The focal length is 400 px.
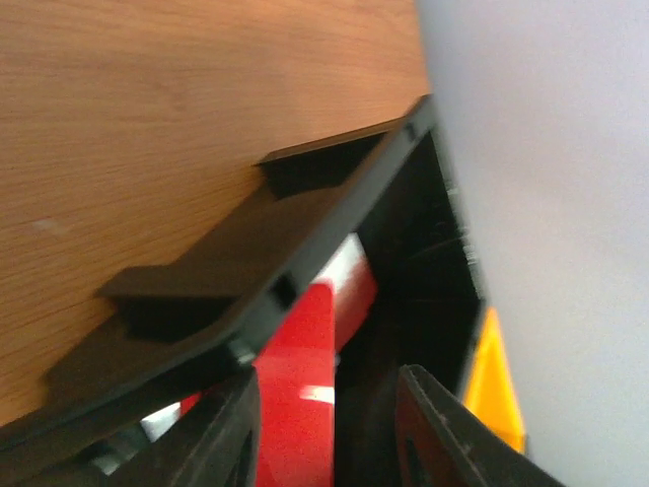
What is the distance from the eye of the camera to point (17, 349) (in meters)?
0.106

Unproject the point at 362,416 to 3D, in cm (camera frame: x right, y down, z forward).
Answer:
(1.8, 7.5, 17.2)

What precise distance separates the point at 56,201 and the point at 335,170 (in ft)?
0.325

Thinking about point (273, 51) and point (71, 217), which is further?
point (273, 51)

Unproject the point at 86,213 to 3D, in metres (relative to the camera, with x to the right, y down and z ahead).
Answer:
(-0.073, -0.010, 0.122)

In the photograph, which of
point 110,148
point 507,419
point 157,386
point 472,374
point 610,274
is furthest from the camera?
point 610,274

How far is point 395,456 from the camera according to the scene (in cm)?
15.4

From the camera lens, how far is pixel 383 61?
285mm

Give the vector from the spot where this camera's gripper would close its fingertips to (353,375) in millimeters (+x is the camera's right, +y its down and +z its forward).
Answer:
(14, 28, 95)

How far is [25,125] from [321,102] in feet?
0.481

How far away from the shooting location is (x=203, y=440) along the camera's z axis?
0.062 meters

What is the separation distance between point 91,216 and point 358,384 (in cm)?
13.2

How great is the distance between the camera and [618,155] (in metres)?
0.366

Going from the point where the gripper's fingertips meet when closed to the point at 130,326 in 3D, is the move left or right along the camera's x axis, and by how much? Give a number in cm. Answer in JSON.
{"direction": "left", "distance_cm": 5.6}

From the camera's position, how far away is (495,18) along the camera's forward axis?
1.280 ft

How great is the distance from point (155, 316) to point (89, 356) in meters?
0.021

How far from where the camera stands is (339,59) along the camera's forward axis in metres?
0.239

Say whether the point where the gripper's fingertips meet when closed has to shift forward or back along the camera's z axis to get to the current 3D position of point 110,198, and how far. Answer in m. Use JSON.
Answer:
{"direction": "forward", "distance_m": 0.033}

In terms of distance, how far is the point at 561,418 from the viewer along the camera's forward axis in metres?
0.460

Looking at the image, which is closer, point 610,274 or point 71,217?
point 71,217

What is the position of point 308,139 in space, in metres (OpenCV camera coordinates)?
(-0.007, -0.056, 0.211)

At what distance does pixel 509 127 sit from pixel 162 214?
383 mm

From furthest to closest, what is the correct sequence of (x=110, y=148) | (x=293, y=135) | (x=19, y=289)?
(x=293, y=135)
(x=110, y=148)
(x=19, y=289)

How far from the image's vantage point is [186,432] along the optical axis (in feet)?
0.209

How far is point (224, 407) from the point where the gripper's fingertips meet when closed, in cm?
3.1

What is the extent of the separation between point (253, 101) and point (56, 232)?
10.1 cm

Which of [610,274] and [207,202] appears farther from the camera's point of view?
[610,274]
